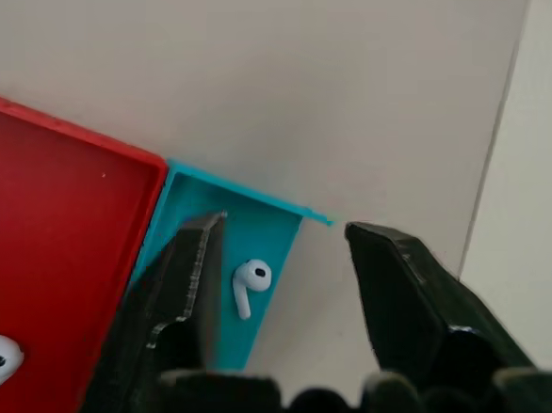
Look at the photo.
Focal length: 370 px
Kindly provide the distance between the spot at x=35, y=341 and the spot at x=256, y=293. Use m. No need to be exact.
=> Approx. 0.10 meters.
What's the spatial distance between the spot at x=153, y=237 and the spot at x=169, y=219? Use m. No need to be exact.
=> Approx. 0.01 meters.
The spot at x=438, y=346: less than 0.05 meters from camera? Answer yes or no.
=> No.
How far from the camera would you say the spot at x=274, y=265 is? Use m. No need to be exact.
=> Approx. 0.19 meters.
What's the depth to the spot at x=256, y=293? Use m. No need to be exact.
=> Approx. 0.19 meters.
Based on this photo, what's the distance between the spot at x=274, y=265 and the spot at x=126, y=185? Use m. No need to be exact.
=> Approx. 0.08 meters.
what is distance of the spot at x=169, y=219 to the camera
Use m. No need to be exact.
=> Approx. 0.16 meters.
